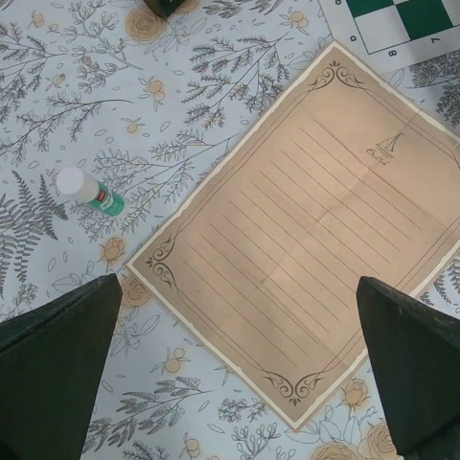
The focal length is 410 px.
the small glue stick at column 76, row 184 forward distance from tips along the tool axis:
115mm
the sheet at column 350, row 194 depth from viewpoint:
327mm
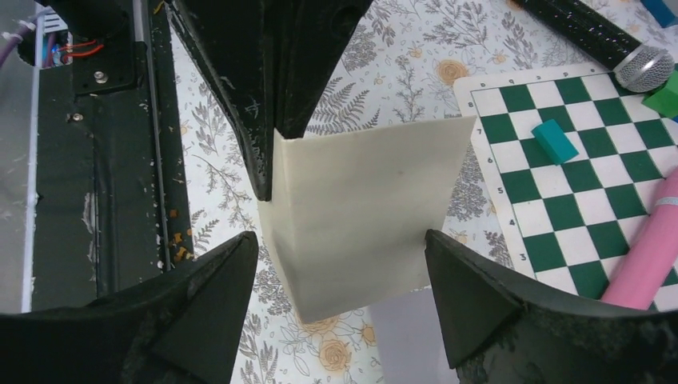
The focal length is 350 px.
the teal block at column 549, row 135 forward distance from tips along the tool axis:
220mm
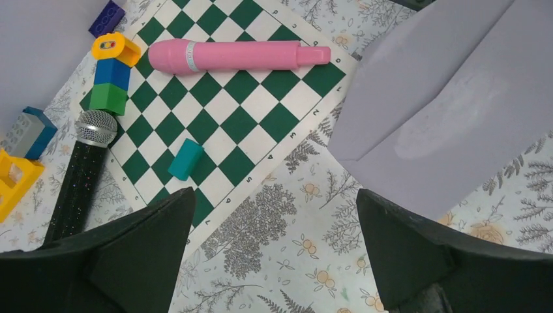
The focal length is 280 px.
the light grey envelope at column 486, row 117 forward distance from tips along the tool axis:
102mm
